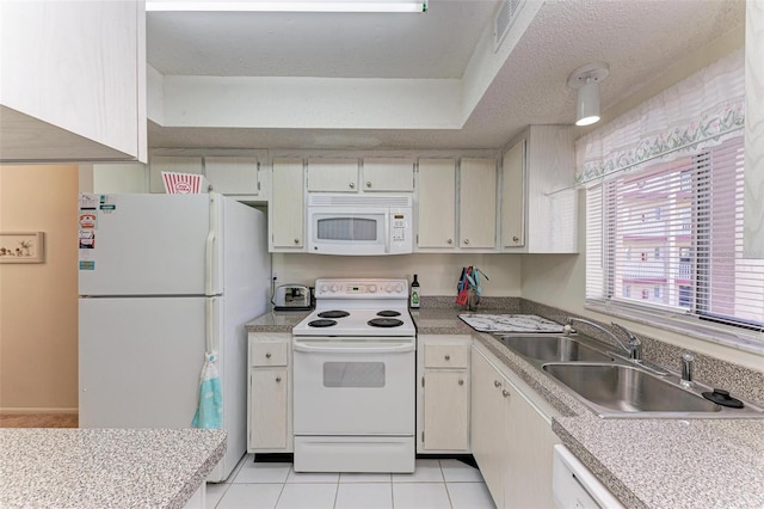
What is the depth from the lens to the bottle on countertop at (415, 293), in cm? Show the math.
Edges: (415, 273), (415, 308)
Physical span across the line of sight ~ 28.1 cm
Span in pixels = 308 - 273 = 35 px
Focal length ~ 310 px
Distance from the camera = focal length * physical span / span in pixels = 310 * 28.1 / 35 = 248.9 cm
